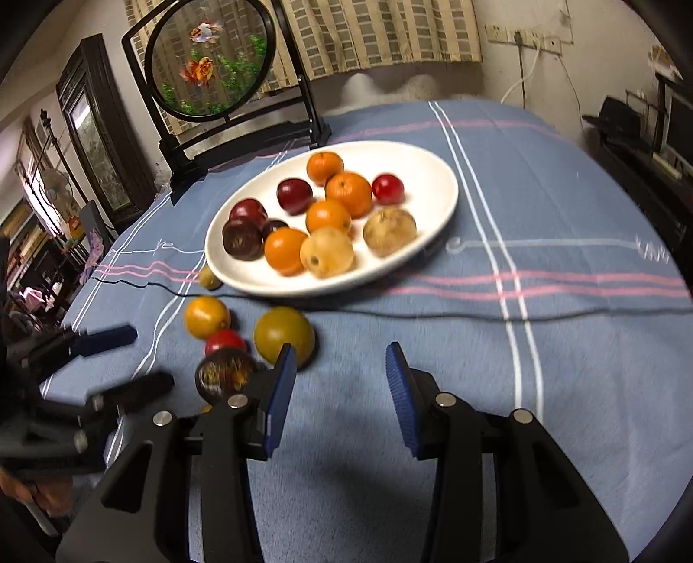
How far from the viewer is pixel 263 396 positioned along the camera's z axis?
0.081 metres

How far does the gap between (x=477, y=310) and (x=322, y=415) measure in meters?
0.113

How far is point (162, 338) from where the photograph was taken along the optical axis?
0.215 m

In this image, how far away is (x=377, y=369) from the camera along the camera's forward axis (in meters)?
0.149

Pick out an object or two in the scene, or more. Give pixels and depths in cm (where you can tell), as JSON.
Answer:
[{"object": "yellow-orange fruit", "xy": [206, 317], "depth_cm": 18.0}, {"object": "red fruit", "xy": [224, 341]}, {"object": "greenish-yellow fruit", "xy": [284, 334], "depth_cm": 15.1}, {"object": "dark plum", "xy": [224, 374], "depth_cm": 13.2}, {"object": "black stand", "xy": [212, 60]}, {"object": "blue striped tablecloth", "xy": [563, 346], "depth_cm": 11.6}]

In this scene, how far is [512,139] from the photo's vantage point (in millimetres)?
279

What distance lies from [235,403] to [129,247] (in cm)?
51.1

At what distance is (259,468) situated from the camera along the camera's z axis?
0.123 meters

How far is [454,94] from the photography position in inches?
30.69

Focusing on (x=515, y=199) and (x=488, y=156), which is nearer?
(x=515, y=199)

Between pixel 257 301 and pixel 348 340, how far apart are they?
0.089 m

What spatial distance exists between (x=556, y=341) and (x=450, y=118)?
1.302ft

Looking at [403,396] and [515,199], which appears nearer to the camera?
[403,396]

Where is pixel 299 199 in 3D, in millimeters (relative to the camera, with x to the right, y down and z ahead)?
(-45, -86, 263)

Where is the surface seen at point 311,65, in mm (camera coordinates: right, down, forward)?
(-112, -775, 713)

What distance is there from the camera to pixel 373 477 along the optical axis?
0.110 meters

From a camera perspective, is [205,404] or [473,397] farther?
[205,404]

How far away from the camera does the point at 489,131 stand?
1.007 feet
